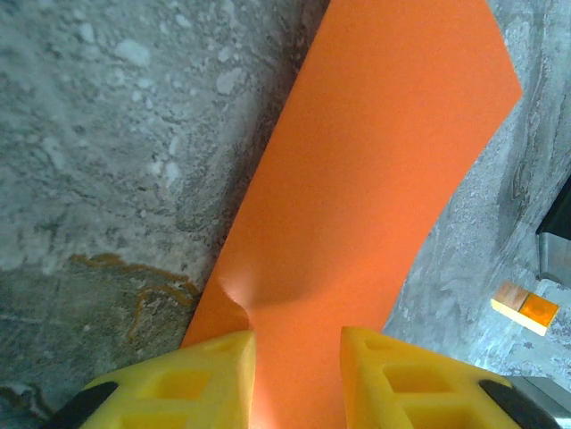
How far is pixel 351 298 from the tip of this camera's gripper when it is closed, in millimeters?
35

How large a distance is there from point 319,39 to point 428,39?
3.9 centimetres

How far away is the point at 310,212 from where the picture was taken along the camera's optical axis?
8.8 centimetres

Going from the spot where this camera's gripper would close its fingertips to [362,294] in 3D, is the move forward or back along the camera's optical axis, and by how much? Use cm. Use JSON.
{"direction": "forward", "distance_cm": 3.1}

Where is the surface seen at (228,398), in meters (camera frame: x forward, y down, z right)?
(0.062, 0.033, -0.011)

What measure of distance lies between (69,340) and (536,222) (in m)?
0.329

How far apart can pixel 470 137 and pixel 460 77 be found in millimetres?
31

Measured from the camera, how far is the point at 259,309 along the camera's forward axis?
89 mm

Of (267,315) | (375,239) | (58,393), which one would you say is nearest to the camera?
(58,393)

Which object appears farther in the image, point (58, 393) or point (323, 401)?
point (323, 401)

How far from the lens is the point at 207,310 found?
0.254 ft

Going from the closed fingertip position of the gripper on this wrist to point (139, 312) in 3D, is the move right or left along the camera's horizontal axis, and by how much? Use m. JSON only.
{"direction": "left", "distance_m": 0.030}

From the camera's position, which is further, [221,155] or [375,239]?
[375,239]

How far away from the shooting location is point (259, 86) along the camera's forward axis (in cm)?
6.4

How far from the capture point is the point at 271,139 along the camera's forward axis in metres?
0.071

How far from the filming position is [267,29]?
60 millimetres

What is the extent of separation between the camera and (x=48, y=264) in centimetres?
5.2

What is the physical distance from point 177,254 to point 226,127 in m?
0.026

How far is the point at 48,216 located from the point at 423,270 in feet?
0.472

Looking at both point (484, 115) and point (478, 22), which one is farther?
point (484, 115)

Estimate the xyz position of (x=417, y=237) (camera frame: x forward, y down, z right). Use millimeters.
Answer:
(135, 9, 49)

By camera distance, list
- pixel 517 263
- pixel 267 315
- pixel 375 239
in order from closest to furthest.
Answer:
1. pixel 267 315
2. pixel 375 239
3. pixel 517 263

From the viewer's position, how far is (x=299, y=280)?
0.314 ft

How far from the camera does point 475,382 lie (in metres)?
0.061

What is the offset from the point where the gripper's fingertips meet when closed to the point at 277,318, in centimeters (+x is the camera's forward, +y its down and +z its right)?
(0.3, -0.7, -0.5)

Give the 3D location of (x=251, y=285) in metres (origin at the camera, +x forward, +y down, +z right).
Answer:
(0.084, 0.017, -0.009)

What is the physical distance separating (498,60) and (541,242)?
0.270 metres
